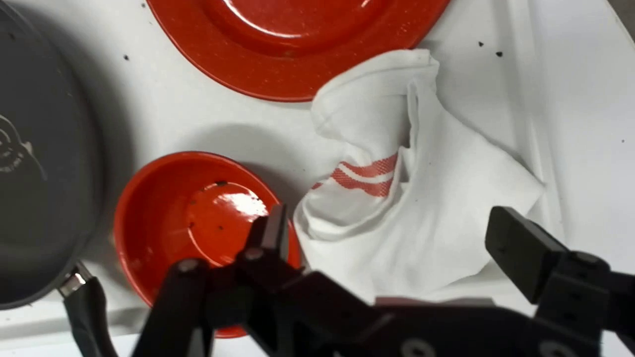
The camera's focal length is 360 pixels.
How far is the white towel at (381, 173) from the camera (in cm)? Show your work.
Actual size ≈ 19.1 cm
Edges: (316, 95), (467, 275)
Apparent size = √((467 - 316)² + (275 - 95)²) = 235 px
Distance = focal length · actual size / apparent size = 360 · 19.1 / 235 = 29.3 cm
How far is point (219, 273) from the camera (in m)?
0.113
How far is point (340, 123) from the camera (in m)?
0.281
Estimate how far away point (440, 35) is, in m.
0.278
